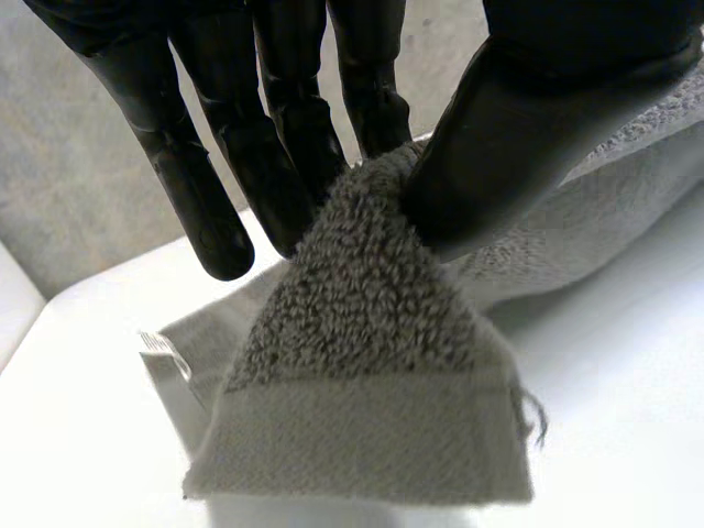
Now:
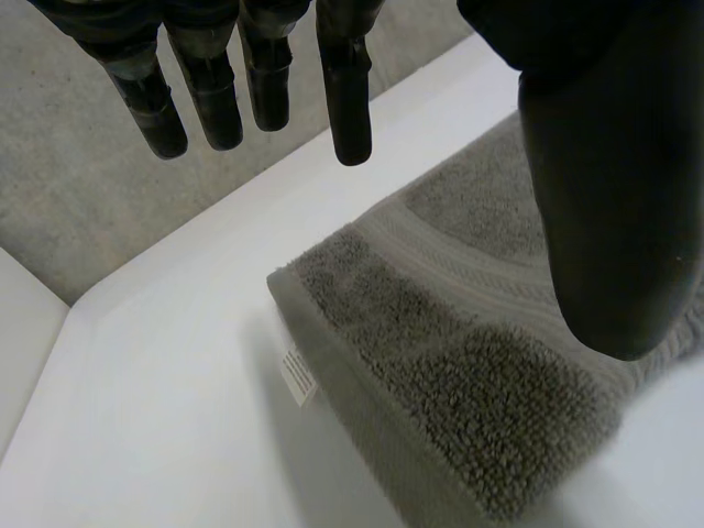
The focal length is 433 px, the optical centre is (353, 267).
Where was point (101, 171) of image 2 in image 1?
[105, 181]
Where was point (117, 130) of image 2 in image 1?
[128, 148]
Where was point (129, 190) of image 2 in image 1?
[127, 203]
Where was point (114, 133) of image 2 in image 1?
[125, 151]
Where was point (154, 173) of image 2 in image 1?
[154, 191]
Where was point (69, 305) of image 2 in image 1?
[47, 299]
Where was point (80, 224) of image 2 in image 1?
[75, 226]
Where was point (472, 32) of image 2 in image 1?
hidden
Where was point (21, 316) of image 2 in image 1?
[1, 303]
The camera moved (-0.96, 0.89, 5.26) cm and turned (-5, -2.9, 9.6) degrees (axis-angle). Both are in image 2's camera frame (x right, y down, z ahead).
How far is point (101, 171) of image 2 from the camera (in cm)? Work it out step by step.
In image 1: (105, 181)
Lens distortion: small
Without the rotation = (105, 181) rotated by (5, 2.9, -9.6) degrees = (116, 185)
Disparity in x = 116 − 101 = 15 px
Pixels from centre = 116 − 353 = -237 px
Depth = (focal length × move right − pixels from centre × move ahead) ÷ disparity = (433 × (-0.96) − (-237) × 5.26) ÷ 15 = (-415.68 − (-1246.62)) ÷ 15 = 830.94 ÷ 15 = 55.4 cm
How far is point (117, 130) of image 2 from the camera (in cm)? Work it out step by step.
In image 1: (128, 148)
Lens distortion: small
Without the rotation = (128, 148) rotated by (5, 2.9, -9.6) degrees = (130, 148)
Disparity in y = 148 − 130 = 18 px
Pixels from centre = 148 − 267 = -119 px
Depth = (focal length × move down − pixels from centre × move ahead) ÷ disparity = (433 × 0.89 − (-119) × 5.26) ÷ 18 = (385.37 − (-625.94)) ÷ 18 = 1011.31 ÷ 18 = 56.2 cm
